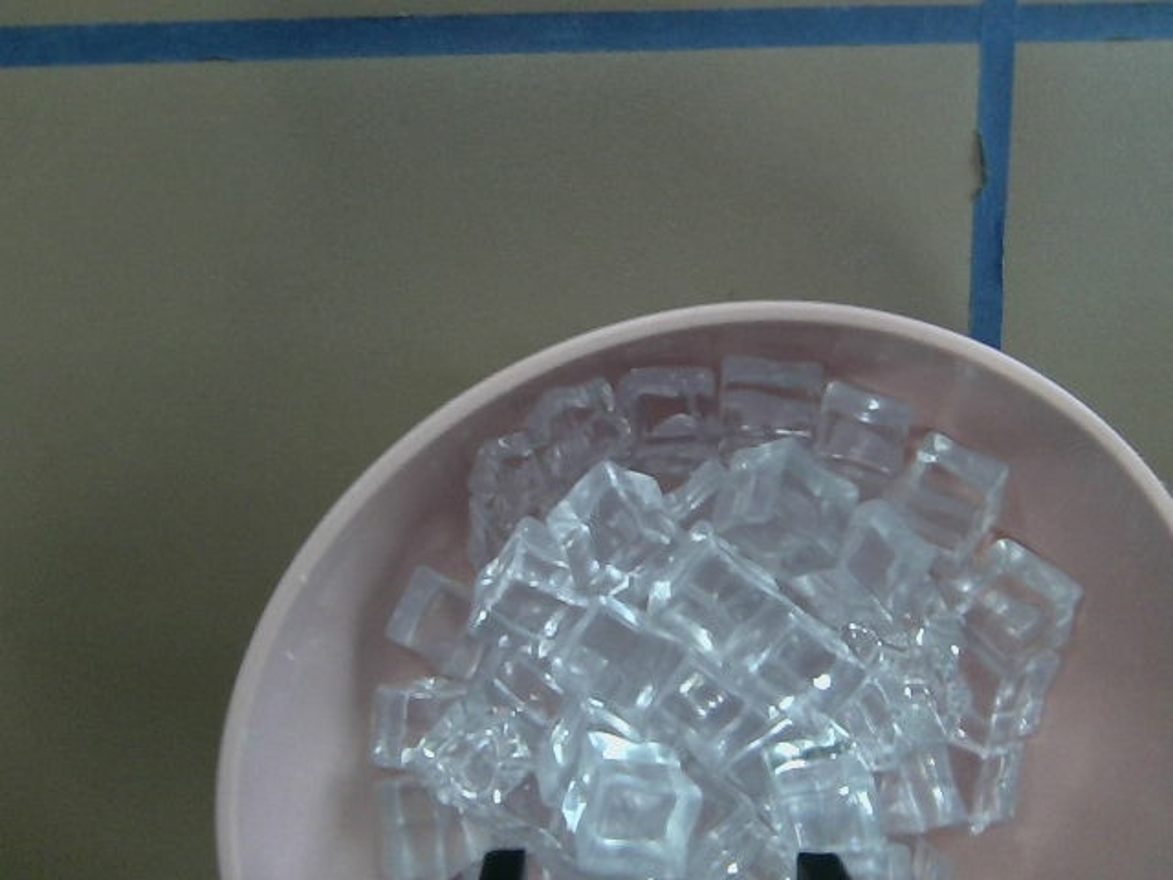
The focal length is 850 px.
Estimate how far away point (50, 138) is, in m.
0.22
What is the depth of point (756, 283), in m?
0.24
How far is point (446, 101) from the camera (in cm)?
22.8
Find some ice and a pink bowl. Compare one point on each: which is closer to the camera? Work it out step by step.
Ice: pixel (429, 622), depth ≈ 21.5 cm
Pink bowl: pixel (1085, 503), depth ≈ 17.3 cm
Compare the depths: 17.3 < 21.5
Closer to the camera: pink bowl
